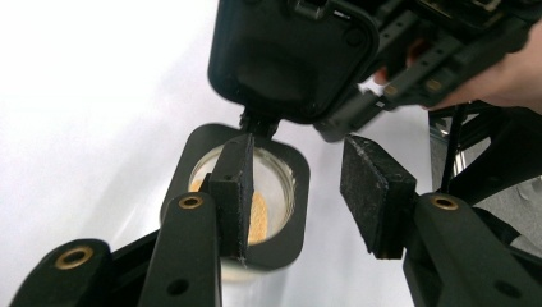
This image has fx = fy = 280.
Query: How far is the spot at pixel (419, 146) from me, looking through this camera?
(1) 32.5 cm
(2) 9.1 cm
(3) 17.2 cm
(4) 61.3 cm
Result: 1
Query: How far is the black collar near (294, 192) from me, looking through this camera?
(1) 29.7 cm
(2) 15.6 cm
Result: 2
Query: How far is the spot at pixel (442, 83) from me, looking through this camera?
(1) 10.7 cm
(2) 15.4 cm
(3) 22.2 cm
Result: 2
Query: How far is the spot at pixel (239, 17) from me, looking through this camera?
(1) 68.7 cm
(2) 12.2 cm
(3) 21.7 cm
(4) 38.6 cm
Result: 2
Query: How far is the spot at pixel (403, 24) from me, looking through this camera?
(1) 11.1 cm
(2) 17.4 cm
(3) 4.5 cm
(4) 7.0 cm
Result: 2
